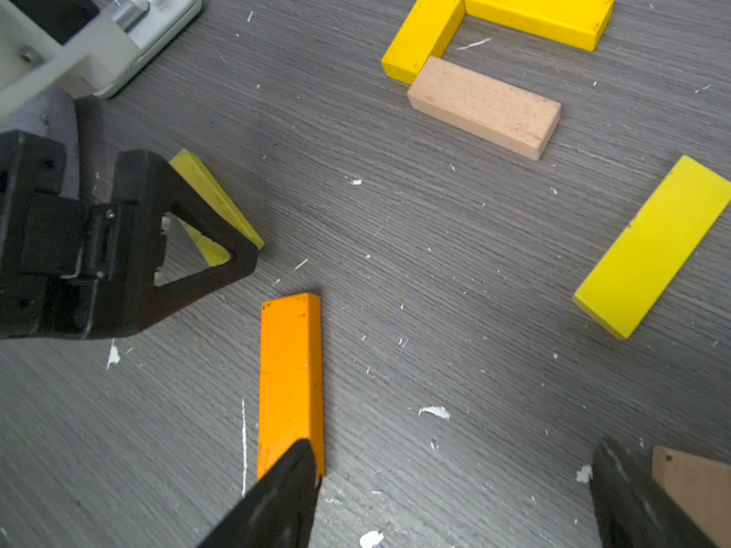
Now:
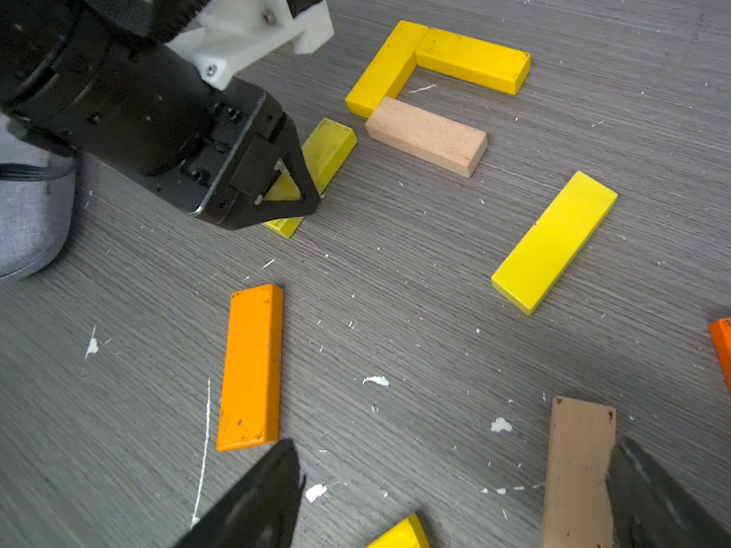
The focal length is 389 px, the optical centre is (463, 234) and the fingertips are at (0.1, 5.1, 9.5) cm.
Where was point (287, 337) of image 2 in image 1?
[328, 354]
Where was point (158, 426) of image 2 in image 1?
[191, 451]
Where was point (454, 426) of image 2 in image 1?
[530, 472]
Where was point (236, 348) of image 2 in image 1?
[271, 369]
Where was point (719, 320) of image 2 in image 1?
out of view
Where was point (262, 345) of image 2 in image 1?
[301, 368]
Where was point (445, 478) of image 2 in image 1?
[522, 535]
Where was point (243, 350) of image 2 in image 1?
[280, 372]
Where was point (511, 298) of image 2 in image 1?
[597, 318]
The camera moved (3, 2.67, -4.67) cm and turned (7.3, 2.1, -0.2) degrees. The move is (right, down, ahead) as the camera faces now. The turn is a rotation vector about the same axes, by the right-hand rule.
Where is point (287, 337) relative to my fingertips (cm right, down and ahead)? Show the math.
In image 1: (328, 354)
Lens distortion: small
Corrected for the turn = (328, 354) rotated by (-7.3, -2.1, 0.2) degrees = (304, 412)
Parallax in y = 412 − 337 = 75 px
Pixels from centre = 412 − 234 = 178 px
Depth = (focal length × move down − pixels from centre × move ahead) ÷ parallax = (389 × 2.67 − 178 × (-4.67)) ÷ 75 = (1038.63 − (-831.26)) ÷ 75 = 1869.89 ÷ 75 = 24.9 cm
Right of the camera ≈ -11.2 cm
Down from the camera ≈ 6.1 cm
From the fingertips = (right, down, depth) − fingertips = (-11.2, 6.1, 24.9) − (0.1, 5.1, 9.5) = (-11.3, 1.0, 15.4) cm
Between the fingers? no
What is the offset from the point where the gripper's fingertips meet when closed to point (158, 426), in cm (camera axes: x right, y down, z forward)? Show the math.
In image 1: (191, 451)
Lens distortion: small
Corrected for the turn = (191, 451) rotated by (-7.3, -2.1, 0.2) degrees = (143, 528)
Parallax in y = 528 − 426 = 102 px
Pixels from centre = 528 − 234 = 294 px
Depth = (focal length × move down − pixels from centre × move ahead) ÷ parallax = (389 × 2.67 − 294 × (-4.67)) ÷ 102 = (1038.63 − (-1372.98)) ÷ 102 = 2411.61 ÷ 102 = 23.6 cm
Right of the camera ≈ -18.5 cm
Down from the camera ≈ 10.8 cm
From the fingertips = (right, down, depth) − fingertips = (-18.5, 10.8, 23.6) − (0.1, 5.1, 9.5) = (-18.6, 5.7, 14.1) cm
Between the fingers? no
